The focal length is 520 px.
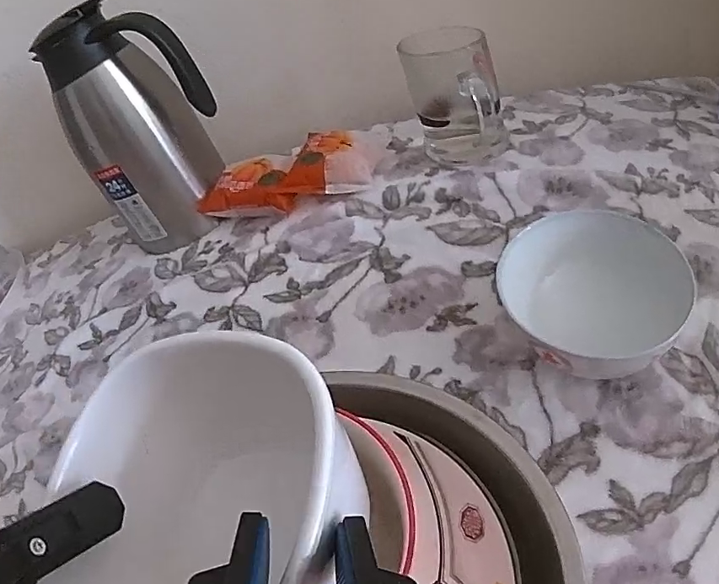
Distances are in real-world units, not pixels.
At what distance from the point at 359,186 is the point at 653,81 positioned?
1.242 feet

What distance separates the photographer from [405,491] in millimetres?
156

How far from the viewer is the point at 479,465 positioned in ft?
0.656

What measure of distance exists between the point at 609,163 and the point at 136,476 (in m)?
0.425

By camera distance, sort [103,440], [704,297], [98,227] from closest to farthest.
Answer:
1. [103,440]
2. [704,297]
3. [98,227]

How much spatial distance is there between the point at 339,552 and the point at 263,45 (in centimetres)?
56.1

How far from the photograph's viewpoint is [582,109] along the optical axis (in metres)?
0.483

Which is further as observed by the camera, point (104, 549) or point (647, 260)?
point (647, 260)

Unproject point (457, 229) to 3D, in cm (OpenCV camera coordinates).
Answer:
(7.4, -4.9, 38.9)

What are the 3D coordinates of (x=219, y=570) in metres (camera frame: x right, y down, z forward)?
(-0.026, 0.053, 0.086)

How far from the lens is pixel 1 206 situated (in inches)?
25.33

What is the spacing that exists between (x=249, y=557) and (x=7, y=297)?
682mm

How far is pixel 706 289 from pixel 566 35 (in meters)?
0.365

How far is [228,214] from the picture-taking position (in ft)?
1.628

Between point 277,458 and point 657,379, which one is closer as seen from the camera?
point 277,458

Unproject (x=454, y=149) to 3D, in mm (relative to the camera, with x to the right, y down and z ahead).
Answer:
(88, -132, 460)

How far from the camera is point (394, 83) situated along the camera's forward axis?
56.6cm

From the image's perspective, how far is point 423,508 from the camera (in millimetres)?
207

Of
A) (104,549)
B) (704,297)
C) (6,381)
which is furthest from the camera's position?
(6,381)

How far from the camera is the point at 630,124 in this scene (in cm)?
44.5

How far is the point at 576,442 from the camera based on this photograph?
0.821 feet

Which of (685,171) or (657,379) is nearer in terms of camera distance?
(657,379)

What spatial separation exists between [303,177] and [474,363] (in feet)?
0.812
